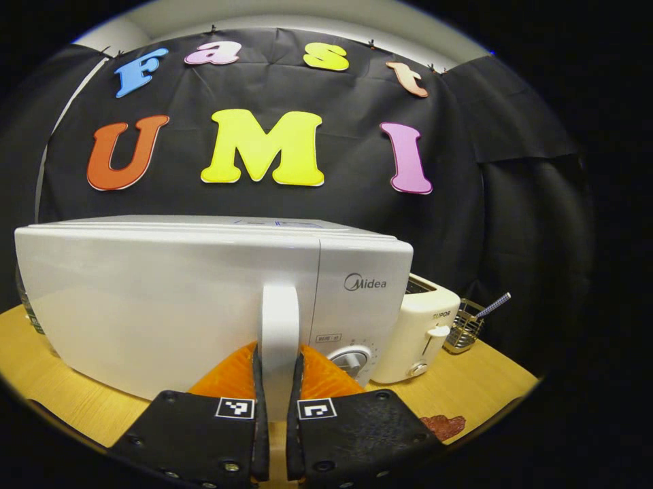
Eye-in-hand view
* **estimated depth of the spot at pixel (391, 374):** 9.3 inches
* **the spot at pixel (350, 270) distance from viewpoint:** 5.0 inches
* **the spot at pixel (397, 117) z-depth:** 23.8 inches
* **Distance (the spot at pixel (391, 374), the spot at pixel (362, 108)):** 31.0 inches
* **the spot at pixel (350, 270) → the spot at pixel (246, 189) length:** 19.0 inches
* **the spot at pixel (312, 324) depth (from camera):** 5.0 inches
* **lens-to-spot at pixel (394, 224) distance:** 24.6 inches
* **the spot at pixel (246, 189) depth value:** 20.5 inches
